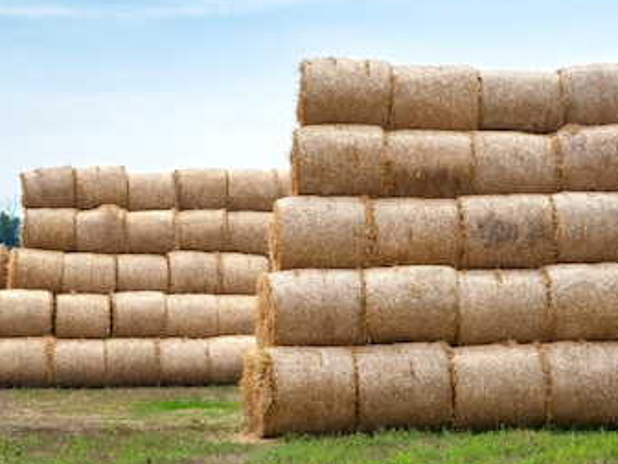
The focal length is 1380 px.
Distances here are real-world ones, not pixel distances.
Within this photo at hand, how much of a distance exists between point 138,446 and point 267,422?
1808 mm

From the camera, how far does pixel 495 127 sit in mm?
19956

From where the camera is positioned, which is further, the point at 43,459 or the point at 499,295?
the point at 499,295

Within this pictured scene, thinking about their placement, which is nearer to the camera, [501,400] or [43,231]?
[501,400]

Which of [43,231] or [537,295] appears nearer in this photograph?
[537,295]

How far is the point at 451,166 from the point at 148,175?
15.5 metres

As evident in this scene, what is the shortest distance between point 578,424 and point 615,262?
2.42m

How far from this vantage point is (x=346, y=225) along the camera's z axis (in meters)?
18.7

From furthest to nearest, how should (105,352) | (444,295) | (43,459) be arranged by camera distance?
(105,352) → (444,295) → (43,459)

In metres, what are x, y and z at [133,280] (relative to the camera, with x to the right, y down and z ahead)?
(-4.01, 1.12, 31.65)

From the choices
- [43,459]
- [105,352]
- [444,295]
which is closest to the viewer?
[43,459]

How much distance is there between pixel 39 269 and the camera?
31.0 metres

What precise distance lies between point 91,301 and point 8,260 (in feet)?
9.01

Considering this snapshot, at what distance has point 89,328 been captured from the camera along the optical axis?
30.2 m

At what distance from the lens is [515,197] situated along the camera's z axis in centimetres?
1916

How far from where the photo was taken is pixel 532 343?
18.4m

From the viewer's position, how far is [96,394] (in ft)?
89.3

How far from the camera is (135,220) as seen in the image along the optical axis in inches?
1287

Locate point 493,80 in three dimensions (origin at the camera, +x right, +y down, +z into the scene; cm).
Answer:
(267, -219, 2003)

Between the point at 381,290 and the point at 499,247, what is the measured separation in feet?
6.12

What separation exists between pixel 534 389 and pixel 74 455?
236 inches

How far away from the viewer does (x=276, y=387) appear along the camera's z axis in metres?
17.5

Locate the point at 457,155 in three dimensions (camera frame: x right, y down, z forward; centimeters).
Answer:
(207, -107, 1936)
